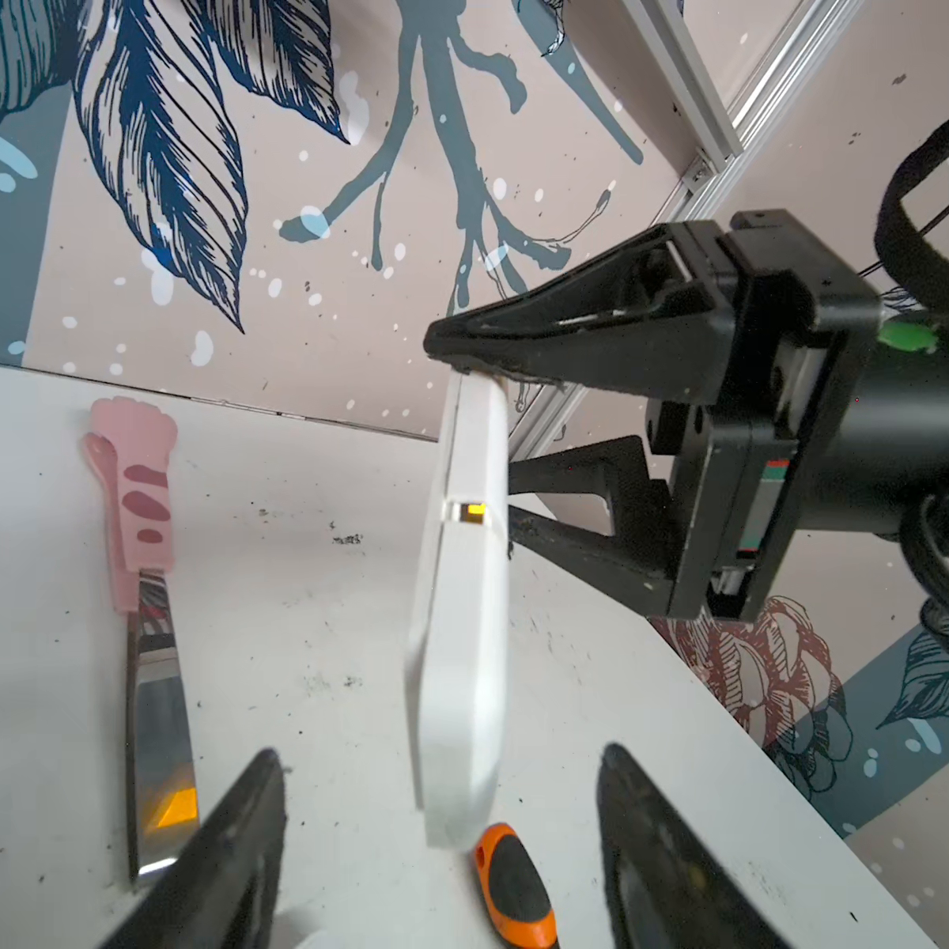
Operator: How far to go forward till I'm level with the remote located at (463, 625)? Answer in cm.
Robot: 0.8 centimeters
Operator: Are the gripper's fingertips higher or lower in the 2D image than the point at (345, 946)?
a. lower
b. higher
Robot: b
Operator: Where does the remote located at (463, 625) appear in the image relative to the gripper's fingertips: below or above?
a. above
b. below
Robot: a
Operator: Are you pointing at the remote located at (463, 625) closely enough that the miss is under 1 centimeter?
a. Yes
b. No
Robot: b
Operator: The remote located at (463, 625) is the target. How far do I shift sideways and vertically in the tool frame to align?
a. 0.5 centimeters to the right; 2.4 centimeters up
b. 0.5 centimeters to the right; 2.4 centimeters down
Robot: a
